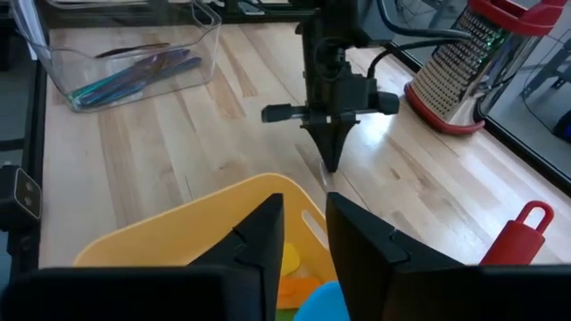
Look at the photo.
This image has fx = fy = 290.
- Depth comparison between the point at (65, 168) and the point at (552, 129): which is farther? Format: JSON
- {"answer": "point at (552, 129)"}
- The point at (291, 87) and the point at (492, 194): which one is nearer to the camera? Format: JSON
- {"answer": "point at (492, 194)"}
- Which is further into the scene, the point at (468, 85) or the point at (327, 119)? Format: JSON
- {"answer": "point at (468, 85)"}
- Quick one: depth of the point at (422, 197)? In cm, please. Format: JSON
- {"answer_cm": 42.7}
